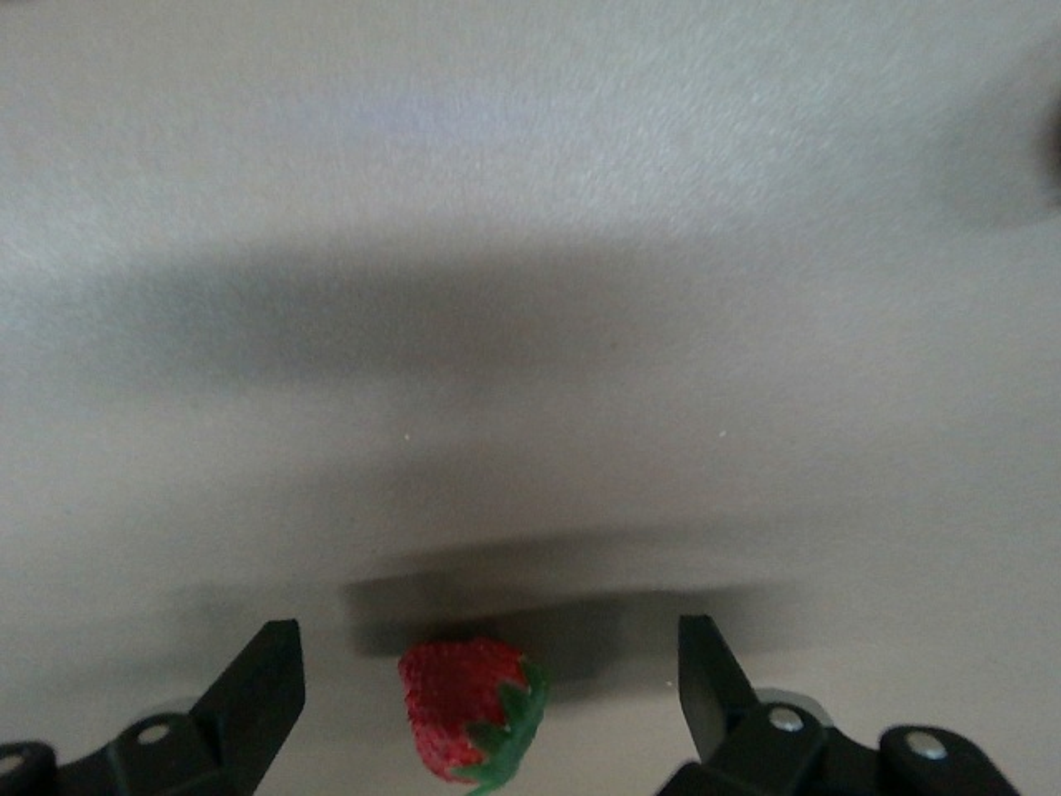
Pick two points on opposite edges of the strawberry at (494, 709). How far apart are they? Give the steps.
Physical size ≈ 3.1 cm
Opposite edges: (412, 726), (545, 699)
Size in the image = √((545 − 412)² + (726 − 699)²) = 136 px
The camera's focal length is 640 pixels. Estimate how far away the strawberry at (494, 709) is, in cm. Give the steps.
Distance = focal length × physical size / size in the image = 640 × 3.1 / 136 = 14.6 cm
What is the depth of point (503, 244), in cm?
13.2
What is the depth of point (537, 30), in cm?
12.2
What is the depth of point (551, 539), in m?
0.149
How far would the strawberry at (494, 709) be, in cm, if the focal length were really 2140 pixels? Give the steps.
Distance = focal length × physical size / size in the image = 2140 × 3.1 / 136 = 48.8 cm
